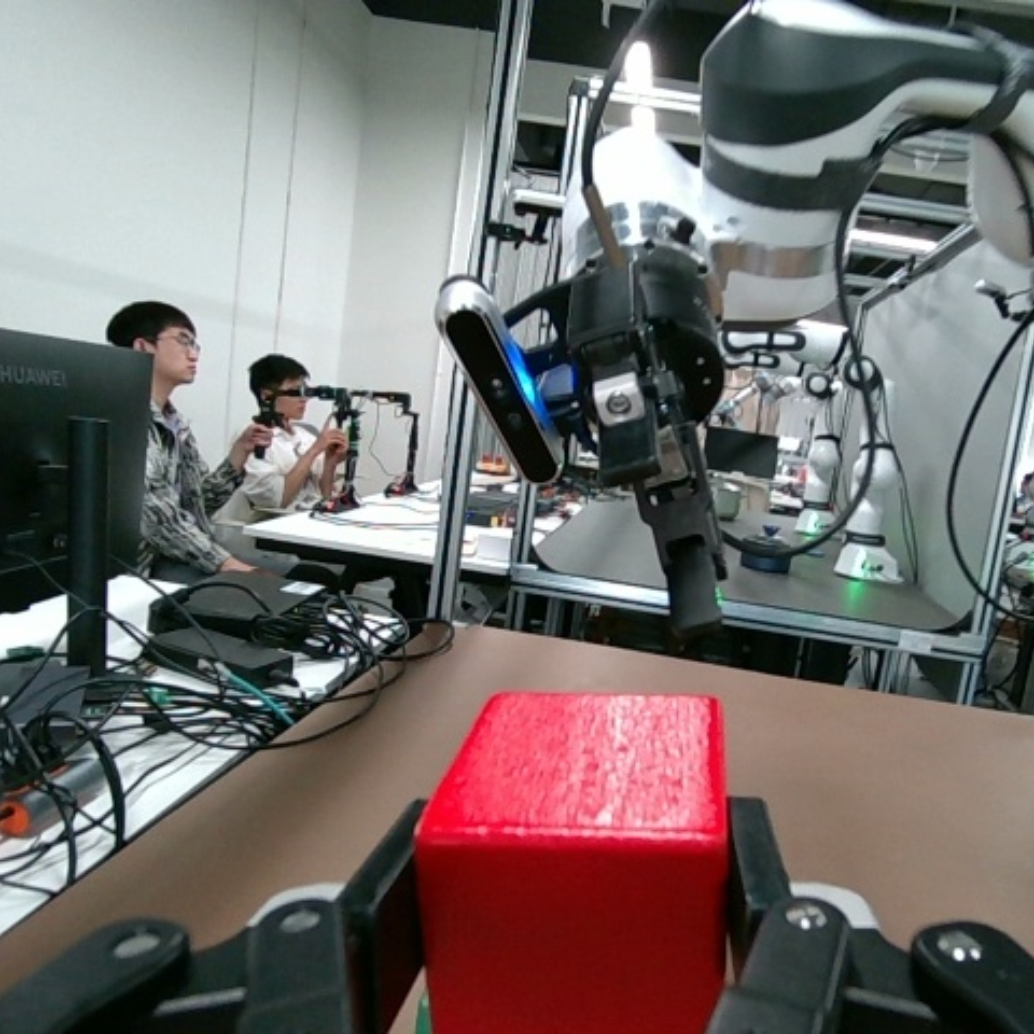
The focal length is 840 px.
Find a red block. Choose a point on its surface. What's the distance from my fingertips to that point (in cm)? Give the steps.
Where the fingertips would meet: pixel (583, 841), depth ≈ 16.4 cm
Red block: pixel (574, 830), depth ≈ 13.2 cm
Forward = object depth - fingertip depth = 13.2 - 16.4 = -3.2 cm
Right of the fingertips ≈ 0.1 cm
Down from the fingertips ≈ -1.4 cm
Straight-line distance = √(forward² + right² + down²) = √((-3.2)² + 0.1² + (-1.4)²) = 3.5 cm
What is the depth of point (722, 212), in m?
0.502
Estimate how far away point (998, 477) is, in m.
2.159
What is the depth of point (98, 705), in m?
0.869
